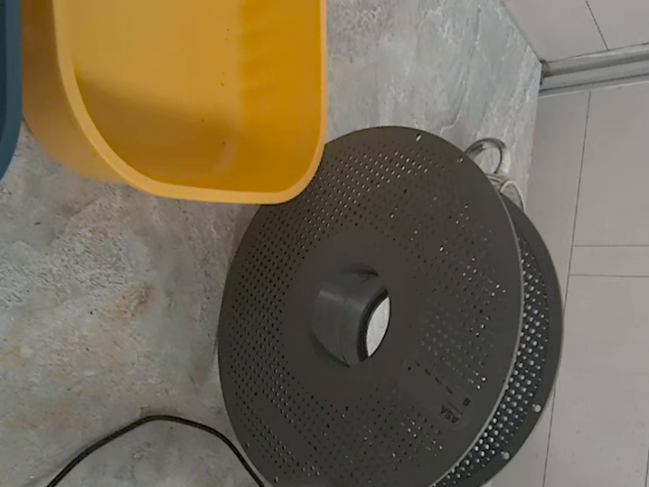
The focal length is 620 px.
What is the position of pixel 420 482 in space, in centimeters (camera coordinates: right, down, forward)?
(4.6, 10.8, 28.0)

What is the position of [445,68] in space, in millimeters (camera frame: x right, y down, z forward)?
(119, -153, 627)

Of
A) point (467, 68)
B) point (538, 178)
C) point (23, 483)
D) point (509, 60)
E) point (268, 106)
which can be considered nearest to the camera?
point (23, 483)

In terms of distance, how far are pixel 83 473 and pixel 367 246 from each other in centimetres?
18.9

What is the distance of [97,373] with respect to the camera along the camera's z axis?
1.083ft

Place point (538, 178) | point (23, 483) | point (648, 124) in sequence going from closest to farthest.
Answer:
point (23, 483), point (648, 124), point (538, 178)

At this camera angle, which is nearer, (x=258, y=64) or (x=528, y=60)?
(x=258, y=64)

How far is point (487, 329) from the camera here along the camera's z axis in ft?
0.933

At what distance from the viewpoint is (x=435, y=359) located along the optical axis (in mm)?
296

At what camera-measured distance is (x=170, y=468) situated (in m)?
0.363

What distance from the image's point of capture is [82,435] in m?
0.321

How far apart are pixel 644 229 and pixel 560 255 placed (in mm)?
108

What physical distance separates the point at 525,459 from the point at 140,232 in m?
0.640

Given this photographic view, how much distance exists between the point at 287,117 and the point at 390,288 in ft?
0.392

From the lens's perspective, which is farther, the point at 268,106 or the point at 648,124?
the point at 648,124

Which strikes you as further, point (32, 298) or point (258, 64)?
point (258, 64)

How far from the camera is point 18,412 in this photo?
298 mm

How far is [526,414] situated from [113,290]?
0.232 m

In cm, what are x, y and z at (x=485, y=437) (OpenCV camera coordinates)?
(8.4, 9.6, 30.5)

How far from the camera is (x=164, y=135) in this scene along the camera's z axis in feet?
1.198

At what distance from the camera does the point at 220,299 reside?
397 mm

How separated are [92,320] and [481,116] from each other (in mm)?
501

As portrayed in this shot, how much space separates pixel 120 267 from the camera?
1.130ft
